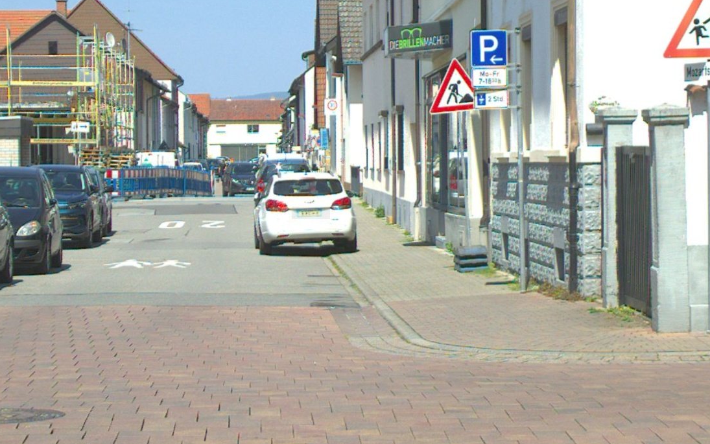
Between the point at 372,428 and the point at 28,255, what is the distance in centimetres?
1842

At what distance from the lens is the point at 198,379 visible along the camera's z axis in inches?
609

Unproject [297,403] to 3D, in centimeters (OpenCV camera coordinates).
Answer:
(-35, 110, 1352)

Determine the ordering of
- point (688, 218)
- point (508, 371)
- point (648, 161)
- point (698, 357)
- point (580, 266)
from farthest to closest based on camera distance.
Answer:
1. point (580, 266)
2. point (648, 161)
3. point (688, 218)
4. point (698, 357)
5. point (508, 371)

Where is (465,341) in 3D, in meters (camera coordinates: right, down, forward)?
(0.93, 0.99, 18.65)

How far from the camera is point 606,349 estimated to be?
17.6 metres

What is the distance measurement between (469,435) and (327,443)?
826mm

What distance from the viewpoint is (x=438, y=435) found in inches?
479

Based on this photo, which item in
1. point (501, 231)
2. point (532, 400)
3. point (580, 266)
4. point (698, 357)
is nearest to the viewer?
point (532, 400)

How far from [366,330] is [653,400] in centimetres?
776

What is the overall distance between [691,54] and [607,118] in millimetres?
4185

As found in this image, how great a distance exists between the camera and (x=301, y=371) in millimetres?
16011

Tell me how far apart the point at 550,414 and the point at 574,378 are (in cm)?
244

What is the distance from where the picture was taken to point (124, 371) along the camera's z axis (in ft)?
52.0

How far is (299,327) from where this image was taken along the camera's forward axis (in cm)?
2155

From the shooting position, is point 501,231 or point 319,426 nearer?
point 319,426

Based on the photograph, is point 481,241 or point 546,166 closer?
point 546,166

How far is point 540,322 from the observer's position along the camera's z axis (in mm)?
20498

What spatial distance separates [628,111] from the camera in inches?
837

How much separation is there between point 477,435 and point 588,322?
826 cm

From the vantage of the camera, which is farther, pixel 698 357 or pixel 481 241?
pixel 481 241

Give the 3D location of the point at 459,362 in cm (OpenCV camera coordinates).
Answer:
(80, 107, 1708)

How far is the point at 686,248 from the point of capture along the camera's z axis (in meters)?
18.6
